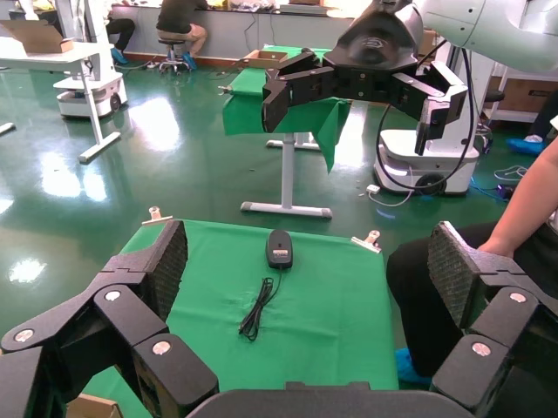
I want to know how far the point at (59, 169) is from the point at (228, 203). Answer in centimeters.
Around 127.5 cm, point to point.

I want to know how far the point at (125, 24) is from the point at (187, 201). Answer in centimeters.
Around 392.5 cm, point to point.

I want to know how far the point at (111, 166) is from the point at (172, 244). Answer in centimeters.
Around 291.0 cm, point to point.

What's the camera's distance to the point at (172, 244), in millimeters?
It's 140 mm away.

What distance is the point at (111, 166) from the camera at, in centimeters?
277.9 cm.

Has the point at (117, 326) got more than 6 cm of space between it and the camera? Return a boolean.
true

